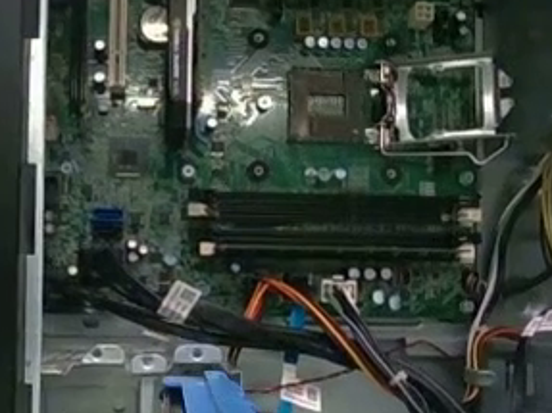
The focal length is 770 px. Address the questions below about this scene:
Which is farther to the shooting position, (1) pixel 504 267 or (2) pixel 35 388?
(1) pixel 504 267

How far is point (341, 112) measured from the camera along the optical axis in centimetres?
44.0

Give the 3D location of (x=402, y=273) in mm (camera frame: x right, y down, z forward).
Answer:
(68, 38, 429)

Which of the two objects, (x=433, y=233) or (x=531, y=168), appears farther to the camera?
(x=531, y=168)

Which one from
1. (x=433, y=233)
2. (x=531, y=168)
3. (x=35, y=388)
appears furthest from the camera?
(x=531, y=168)

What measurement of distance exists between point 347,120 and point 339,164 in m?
0.03

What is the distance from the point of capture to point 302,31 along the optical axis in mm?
437

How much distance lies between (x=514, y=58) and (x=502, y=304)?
0.14m

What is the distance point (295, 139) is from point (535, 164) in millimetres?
142

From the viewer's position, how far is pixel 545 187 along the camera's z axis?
43.5 centimetres

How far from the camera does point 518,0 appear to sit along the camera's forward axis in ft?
1.41

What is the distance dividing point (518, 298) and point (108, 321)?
0.765ft

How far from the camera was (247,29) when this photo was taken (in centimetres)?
43.9

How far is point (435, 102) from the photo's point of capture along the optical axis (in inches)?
17.76

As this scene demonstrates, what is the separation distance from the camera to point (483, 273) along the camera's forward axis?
446 mm

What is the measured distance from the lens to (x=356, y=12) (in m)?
0.45

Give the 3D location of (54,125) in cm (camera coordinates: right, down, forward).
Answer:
(-12.0, -4.4, 40.9)

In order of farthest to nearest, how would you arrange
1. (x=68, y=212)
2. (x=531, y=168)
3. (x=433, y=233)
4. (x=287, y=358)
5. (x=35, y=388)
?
(x=531, y=168)
(x=433, y=233)
(x=68, y=212)
(x=287, y=358)
(x=35, y=388)

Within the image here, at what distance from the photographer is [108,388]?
41.0 cm

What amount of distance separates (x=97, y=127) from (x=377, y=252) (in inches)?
6.58

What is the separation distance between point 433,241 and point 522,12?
0.416ft

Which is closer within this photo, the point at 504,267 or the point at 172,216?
the point at 172,216

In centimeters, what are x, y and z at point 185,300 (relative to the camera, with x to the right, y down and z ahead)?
(-4.1, 4.3, 34.1)
